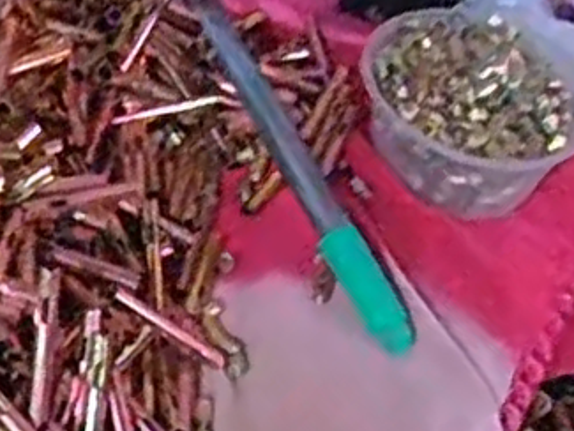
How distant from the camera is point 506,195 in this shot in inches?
28.15

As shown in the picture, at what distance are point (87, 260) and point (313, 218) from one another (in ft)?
0.521

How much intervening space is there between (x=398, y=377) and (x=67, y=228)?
0.726 feet

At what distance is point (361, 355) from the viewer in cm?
65.5

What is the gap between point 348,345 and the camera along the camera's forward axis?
2.163 feet

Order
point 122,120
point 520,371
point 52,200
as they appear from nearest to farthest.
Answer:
point 52,200
point 520,371
point 122,120

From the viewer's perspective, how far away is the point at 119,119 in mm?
749

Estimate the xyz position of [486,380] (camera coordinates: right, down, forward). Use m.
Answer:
(0.123, 0.102, 0.649)

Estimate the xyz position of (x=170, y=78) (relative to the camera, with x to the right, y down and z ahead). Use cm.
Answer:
(-8.5, -9.9, 76.6)

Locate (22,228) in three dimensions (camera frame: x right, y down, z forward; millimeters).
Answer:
(-151, 7, 588)

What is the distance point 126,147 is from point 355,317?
198mm

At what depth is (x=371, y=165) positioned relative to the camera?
0.762m

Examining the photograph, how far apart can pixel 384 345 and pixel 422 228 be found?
12.3cm

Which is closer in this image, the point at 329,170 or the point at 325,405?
the point at 325,405

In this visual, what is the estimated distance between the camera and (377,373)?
649 mm

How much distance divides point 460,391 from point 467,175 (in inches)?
5.79

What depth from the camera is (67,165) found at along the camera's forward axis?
0.687 meters

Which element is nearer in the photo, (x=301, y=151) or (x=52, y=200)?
(x=52, y=200)

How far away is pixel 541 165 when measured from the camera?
698mm

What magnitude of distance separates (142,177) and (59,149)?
0.067 metres

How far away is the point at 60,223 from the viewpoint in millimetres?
612

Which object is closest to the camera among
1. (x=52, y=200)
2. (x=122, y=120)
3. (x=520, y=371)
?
(x=52, y=200)

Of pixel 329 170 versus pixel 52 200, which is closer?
pixel 52 200
